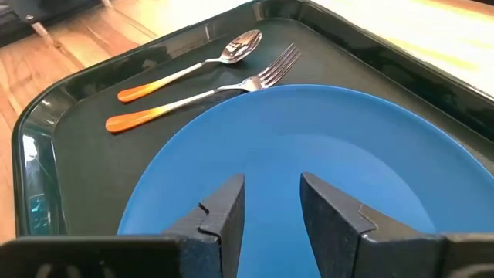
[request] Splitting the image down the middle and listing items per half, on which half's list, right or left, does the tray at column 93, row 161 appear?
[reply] left
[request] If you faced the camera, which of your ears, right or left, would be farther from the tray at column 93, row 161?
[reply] left
